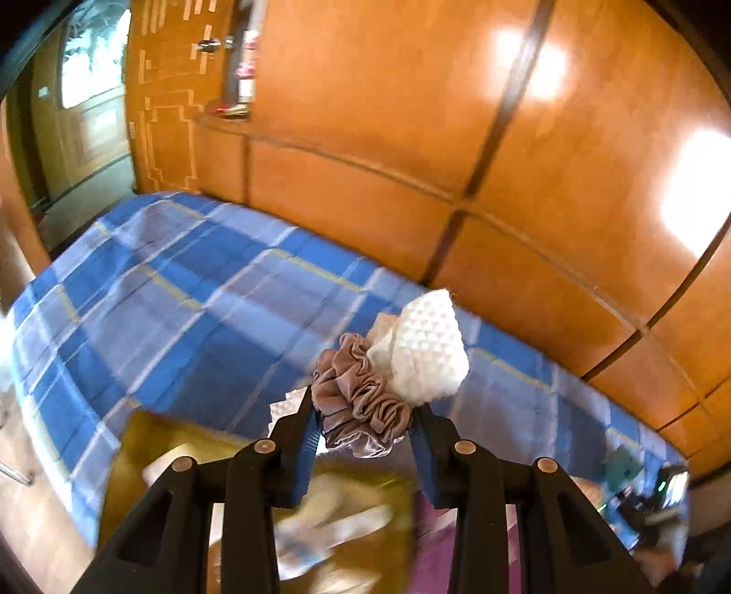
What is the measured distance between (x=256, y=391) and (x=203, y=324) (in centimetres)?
12.1

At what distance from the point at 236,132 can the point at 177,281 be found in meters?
0.294

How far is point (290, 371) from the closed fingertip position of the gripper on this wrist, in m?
0.203

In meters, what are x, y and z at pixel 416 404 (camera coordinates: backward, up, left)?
(-0.107, -0.034, -0.021)

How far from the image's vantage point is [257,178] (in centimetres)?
45.2

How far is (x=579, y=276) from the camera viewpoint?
316 millimetres

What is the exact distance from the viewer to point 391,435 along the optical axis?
0.315 ft

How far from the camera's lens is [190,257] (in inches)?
15.40

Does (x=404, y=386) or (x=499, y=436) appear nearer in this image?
(x=404, y=386)

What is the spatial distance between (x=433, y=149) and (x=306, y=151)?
0.198 m

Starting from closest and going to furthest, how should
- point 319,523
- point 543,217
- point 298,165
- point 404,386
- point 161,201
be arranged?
point 404,386 → point 319,523 → point 543,217 → point 298,165 → point 161,201

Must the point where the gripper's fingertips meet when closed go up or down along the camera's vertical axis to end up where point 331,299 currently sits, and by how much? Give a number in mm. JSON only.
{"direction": "up", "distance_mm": 63}

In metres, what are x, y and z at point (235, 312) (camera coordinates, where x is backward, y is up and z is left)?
(-0.345, 0.009, 0.170)

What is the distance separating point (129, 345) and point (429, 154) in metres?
0.469

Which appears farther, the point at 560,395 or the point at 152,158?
the point at 152,158

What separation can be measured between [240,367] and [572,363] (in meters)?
0.545

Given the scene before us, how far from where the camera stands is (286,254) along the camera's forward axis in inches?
16.86

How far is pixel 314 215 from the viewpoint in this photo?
0.460m

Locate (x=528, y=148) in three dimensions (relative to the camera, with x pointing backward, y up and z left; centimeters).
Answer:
(-24.7, 20.5, -19.8)

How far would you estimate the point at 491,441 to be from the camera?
302mm

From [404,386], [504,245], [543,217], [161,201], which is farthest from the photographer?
[161,201]

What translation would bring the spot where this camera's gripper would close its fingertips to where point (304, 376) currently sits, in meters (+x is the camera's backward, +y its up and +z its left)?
(-0.183, -0.031, 0.067)

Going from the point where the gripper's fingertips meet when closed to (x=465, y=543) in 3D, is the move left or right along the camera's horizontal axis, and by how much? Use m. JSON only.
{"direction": "right", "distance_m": 0.021}

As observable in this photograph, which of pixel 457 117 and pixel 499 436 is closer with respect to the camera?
pixel 457 117

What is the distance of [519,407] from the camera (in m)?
0.340

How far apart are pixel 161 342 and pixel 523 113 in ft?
1.729

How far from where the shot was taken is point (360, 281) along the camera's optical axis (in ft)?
1.379
